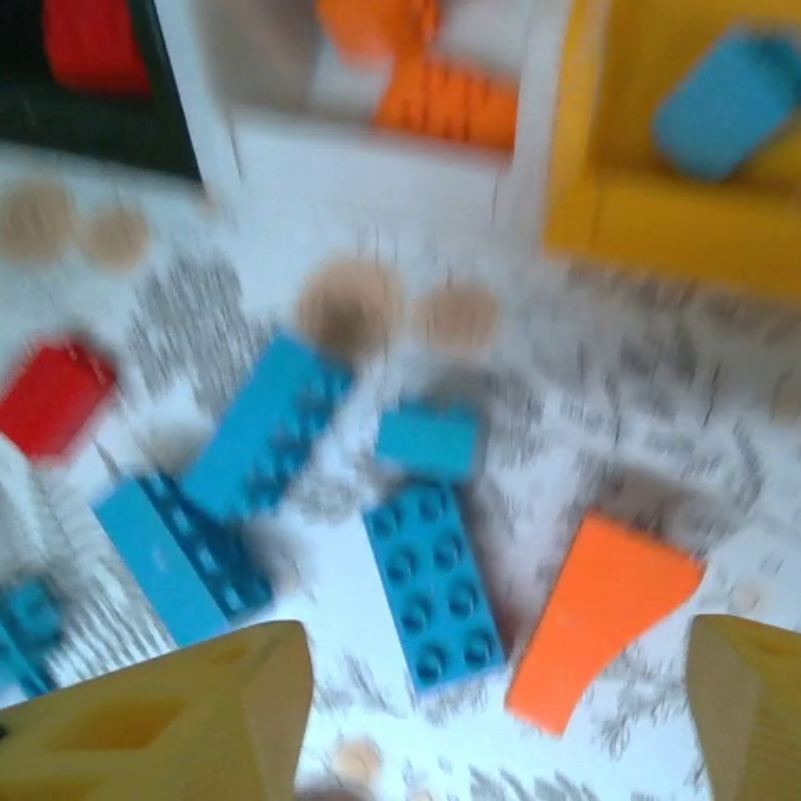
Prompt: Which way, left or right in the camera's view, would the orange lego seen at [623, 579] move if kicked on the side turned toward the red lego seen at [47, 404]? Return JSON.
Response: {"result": "right"}

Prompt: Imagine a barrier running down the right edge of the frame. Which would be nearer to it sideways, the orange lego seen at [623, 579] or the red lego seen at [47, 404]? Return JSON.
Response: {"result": "the orange lego"}

